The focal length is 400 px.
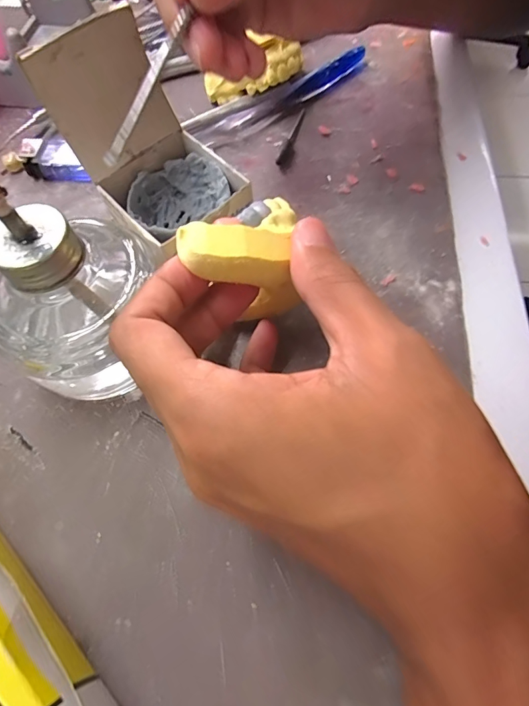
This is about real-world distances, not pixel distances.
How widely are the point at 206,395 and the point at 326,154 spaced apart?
0.20 meters

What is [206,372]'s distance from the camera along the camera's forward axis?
0.357 ft

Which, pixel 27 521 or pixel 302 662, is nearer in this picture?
pixel 302 662

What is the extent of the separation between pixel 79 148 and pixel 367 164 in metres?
0.15

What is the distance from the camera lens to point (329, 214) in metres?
0.22

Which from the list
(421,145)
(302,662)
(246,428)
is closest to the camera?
(246,428)

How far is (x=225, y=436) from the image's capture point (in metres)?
0.10

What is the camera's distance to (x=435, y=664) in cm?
8.9

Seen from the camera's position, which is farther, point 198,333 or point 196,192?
point 196,192

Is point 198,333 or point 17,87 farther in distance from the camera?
point 17,87

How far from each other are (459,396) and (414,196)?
0.16 metres

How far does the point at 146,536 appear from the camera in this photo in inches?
6.17

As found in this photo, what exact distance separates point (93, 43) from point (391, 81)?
192 mm

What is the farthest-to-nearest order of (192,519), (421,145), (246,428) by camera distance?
(421,145), (192,519), (246,428)

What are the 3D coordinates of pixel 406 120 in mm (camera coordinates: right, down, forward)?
(88, -144, 255)

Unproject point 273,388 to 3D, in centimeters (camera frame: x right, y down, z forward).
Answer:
(0.2, 1.0, 10.7)

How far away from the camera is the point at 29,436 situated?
179 millimetres

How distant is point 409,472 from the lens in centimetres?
9.4

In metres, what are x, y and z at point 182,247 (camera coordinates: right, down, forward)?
(-0.027, -0.035, 0.134)

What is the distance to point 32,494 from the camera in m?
0.17

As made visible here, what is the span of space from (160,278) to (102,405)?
0.262 feet

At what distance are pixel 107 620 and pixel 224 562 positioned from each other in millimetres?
47

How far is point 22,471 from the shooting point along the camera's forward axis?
0.566 feet
